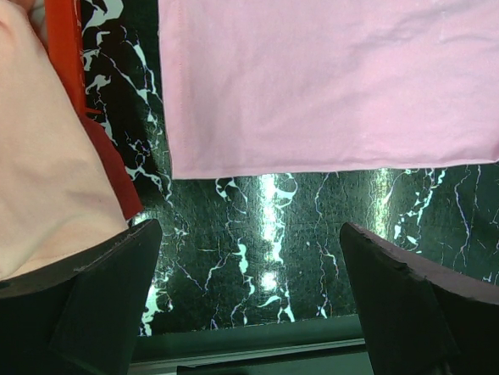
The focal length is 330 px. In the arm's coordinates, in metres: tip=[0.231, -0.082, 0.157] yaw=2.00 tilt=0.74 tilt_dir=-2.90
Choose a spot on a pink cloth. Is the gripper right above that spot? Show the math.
Pink cloth: pixel (291, 76)
Spot straight below the gripper: (224, 185)
Offset right in the image ≈ 0.059 m
Offset up in the image ≈ 0.094 m
Image right, in the arm's axes = (cos(yaw), sin(yaw)) = (cos(2.00), sin(2.00)) = (-0.416, 0.909)
Image up, in the arm's axes = (-sin(yaw), cos(yaw)) = (-0.909, -0.416)
Move = offset right × image right + offset up × image up = 0.059 × (-0.416, 0.909) + 0.094 × (-0.909, -0.416) = (-0.110, 0.015) m
Target = tip + move = (0.231, -0.082) + (-0.110, 0.015) = (0.121, -0.067) m
Length of the move = √((-0.110)² + 0.015²) = 0.111 m
Lined up (within 0.02 m)? 0.111 ≥ 0.02, so no
